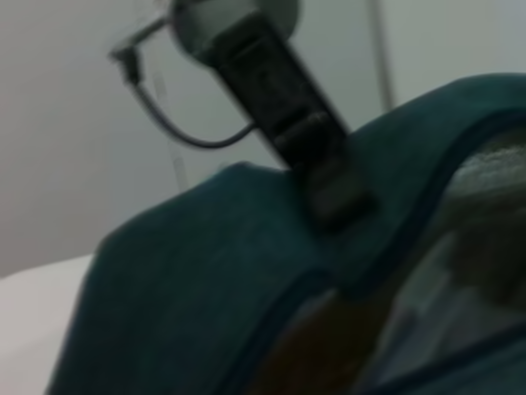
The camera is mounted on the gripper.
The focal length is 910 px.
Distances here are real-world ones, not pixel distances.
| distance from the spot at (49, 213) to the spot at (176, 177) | 0.2 m |
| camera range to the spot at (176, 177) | 1.6 m |
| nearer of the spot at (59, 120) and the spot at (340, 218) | The spot at (340, 218) |
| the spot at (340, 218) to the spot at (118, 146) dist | 1.4 m |
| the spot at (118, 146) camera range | 1.6 m |
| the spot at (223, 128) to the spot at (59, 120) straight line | 0.3 m |
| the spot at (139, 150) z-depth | 1.6 m |
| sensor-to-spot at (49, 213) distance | 1.6 m |
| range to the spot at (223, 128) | 1.6 m |
